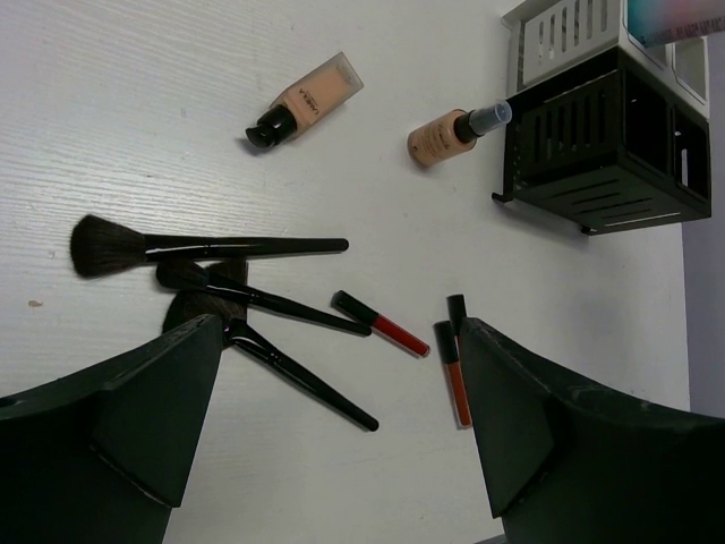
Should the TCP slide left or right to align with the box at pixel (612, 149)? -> Right.
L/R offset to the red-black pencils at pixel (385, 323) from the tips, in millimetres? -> Right by 31 mm.
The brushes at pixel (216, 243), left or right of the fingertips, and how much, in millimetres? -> Left by 88 mm.
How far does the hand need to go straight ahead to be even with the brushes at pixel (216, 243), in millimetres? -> 124 mm.
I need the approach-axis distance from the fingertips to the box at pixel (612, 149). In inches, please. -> 9.2 in.
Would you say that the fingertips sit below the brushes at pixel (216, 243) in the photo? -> Yes.
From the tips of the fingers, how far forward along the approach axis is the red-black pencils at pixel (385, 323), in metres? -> 0.122 m.
